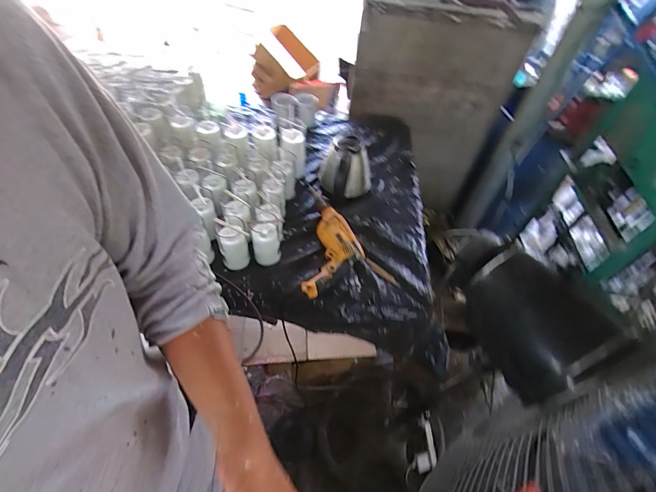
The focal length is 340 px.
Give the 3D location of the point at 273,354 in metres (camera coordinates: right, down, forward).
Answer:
(-0.189, 0.377, 1.164)

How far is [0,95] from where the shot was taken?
161mm

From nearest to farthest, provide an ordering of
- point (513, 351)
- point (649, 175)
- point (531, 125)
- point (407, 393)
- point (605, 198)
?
point (513, 351) → point (649, 175) → point (605, 198) → point (531, 125) → point (407, 393)

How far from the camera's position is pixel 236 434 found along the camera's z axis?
0.31m

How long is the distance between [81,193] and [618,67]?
1520mm

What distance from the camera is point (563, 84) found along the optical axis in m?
1.21

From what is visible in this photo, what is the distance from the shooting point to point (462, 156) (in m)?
1.43

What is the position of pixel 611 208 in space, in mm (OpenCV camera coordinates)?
(981, -129, 1159)

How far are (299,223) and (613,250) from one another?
0.81 metres

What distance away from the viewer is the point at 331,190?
1004 mm

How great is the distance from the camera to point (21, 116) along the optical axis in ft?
0.56

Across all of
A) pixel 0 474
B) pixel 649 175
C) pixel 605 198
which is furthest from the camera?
pixel 605 198

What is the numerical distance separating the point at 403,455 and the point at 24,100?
1324mm

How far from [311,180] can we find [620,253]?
2.757ft

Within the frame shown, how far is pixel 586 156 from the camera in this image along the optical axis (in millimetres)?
1228

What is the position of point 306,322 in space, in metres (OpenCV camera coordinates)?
(-0.052, 0.191, 0.833)

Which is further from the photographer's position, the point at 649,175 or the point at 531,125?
the point at 531,125

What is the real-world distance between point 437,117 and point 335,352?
98.1cm

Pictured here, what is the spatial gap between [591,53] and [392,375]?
1.29m

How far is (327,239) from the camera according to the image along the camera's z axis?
2.808 feet

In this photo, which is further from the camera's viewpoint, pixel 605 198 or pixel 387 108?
pixel 387 108

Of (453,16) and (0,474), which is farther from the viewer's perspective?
(453,16)

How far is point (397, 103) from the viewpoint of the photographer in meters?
1.31
